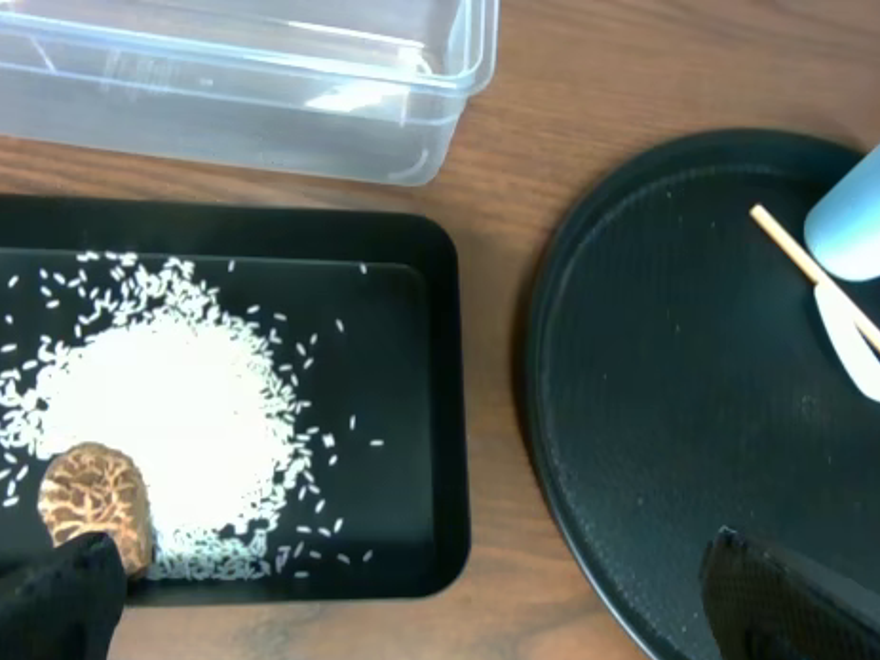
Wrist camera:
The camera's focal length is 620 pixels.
Looking at this photo, what's the depth of the shallow black tray at column 704, row 425?
a: 0.344 metres b: 0.183 metres
a: 0.344 metres
Looking at this frame, should the TCP go left to align with the shallow black tray at column 704, row 425?
a: Yes b: No
b: No
How far do I shift left or right to line up with the thin wooden stick at column 763, row 217?
a: right 0.223 metres b: left 0.223 metres
a: right 0.223 metres
Ignoring left-right and up-down, how far ahead of the fingers along the tool axis is the thin wooden stick at column 763, row 217?
a: 0.550 metres b: 0.320 metres
b: 0.320 metres
